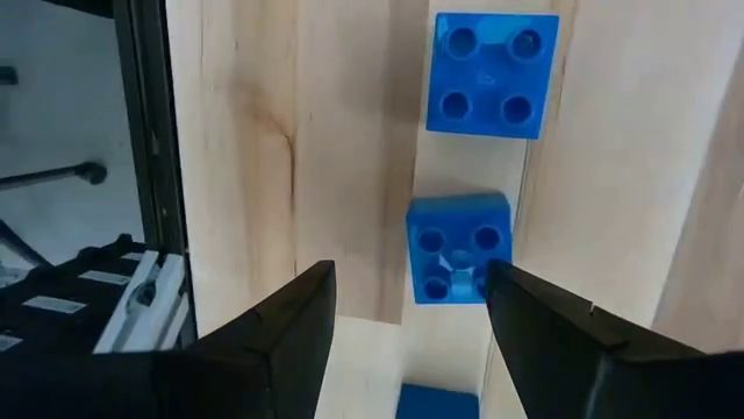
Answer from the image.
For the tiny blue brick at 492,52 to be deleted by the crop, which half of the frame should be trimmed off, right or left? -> Right.
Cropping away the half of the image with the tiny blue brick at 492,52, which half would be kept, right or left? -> Left.
